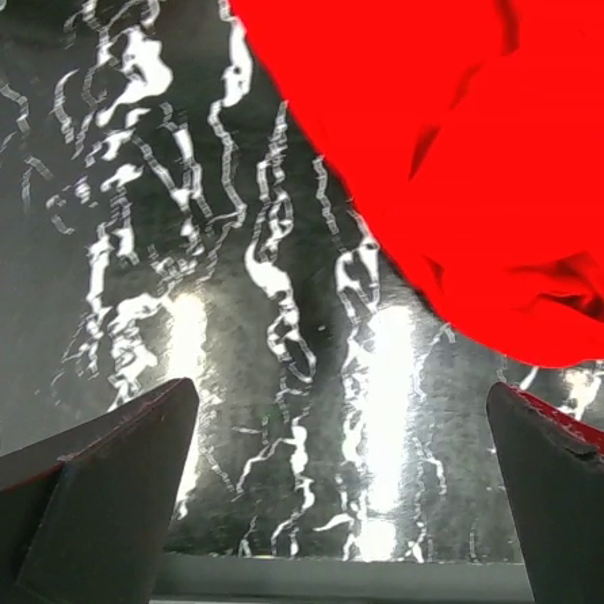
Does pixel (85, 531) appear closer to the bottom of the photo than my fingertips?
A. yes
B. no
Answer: A
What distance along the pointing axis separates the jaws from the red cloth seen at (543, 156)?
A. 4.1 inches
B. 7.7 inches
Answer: B
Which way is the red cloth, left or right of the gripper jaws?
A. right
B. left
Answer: A
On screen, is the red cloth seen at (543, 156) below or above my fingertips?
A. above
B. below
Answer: A
